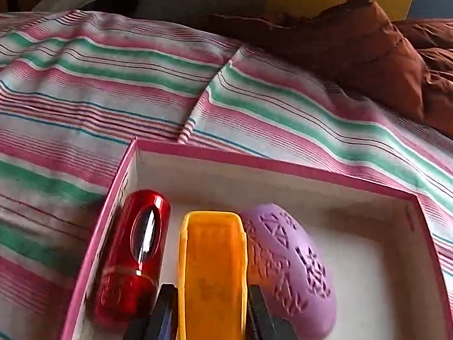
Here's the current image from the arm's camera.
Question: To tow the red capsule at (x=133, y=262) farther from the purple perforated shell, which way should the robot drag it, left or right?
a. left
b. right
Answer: a

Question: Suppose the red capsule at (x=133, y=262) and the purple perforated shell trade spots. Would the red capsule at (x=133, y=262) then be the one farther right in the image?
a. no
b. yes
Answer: b

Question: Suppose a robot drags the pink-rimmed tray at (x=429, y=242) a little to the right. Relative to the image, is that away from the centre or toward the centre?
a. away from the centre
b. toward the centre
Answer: a

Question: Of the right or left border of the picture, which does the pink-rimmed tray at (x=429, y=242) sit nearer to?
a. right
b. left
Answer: a

